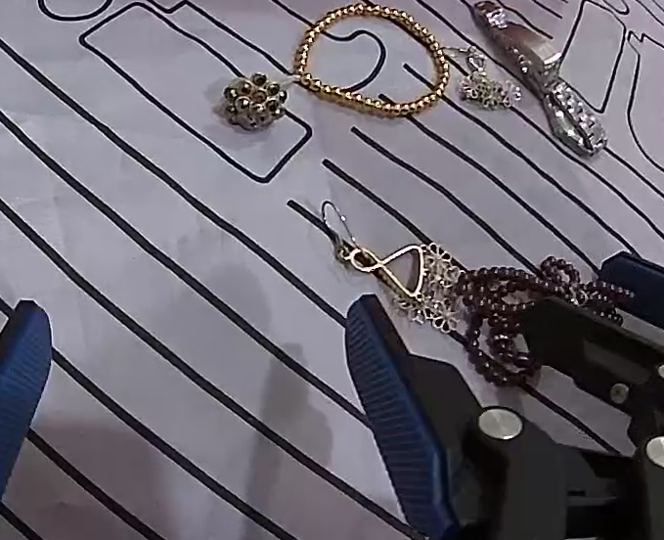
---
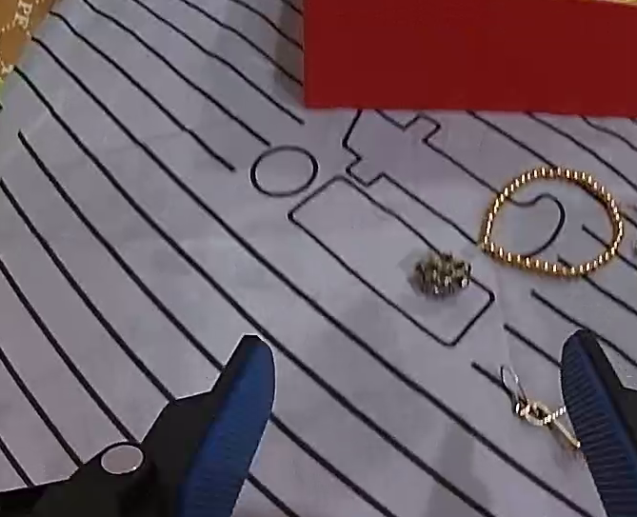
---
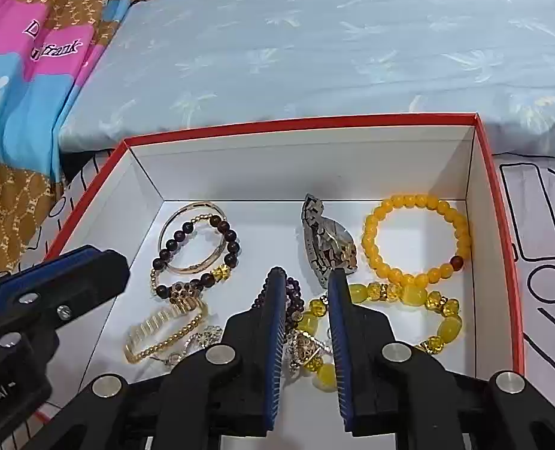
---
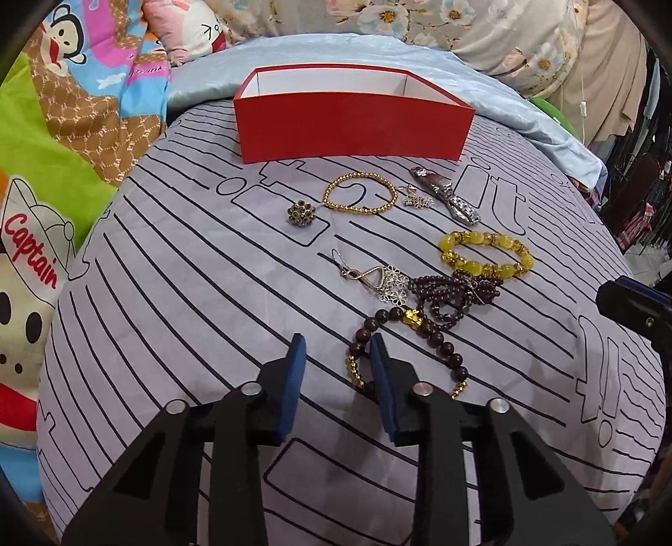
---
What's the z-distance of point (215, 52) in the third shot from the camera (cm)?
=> 34.8 cm
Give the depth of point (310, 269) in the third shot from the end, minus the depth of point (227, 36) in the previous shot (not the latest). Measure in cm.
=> -16.7 cm
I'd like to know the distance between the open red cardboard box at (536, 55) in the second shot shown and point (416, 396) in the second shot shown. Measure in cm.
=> 14.0 cm
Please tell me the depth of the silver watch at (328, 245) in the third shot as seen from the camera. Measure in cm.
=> 20.5 cm
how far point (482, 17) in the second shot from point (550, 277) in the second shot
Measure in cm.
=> 10.0 cm
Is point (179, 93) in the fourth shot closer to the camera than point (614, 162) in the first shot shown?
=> nope
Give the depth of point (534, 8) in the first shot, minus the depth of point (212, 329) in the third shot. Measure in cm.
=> 4.7 cm
